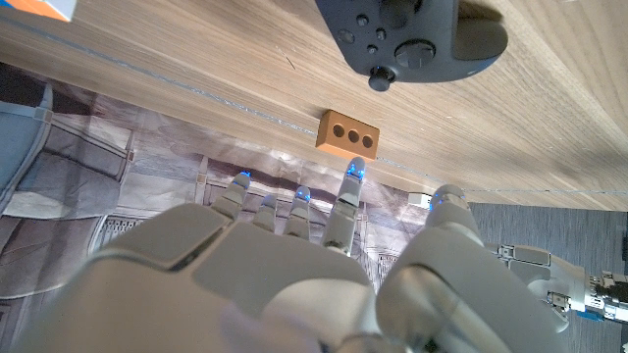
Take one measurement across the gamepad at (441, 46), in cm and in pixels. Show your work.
Physical size ≈ 11.4 cm
Edges: (338, 46), (506, 46)
Size in pixels = 506 - 338 = 168 px
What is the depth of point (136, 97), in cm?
48.9
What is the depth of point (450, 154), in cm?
42.0
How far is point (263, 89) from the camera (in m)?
0.33
